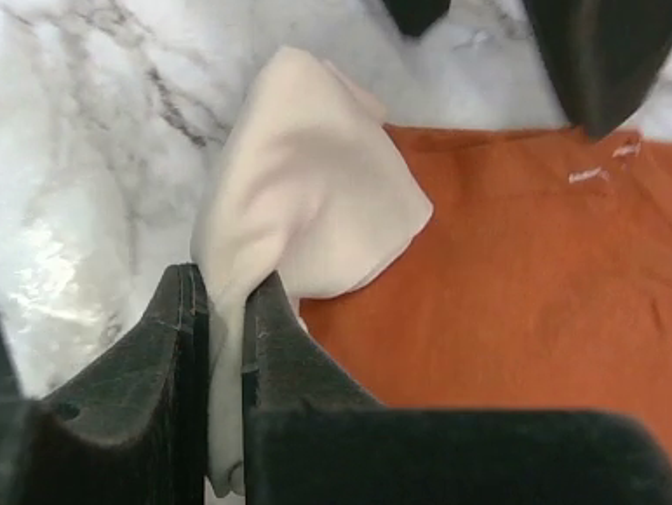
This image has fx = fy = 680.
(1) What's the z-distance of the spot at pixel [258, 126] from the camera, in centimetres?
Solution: Depth: 12.9 cm.
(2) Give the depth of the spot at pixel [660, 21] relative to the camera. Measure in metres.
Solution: Its depth is about 0.114 m.
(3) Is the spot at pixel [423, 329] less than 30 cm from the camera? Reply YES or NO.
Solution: YES
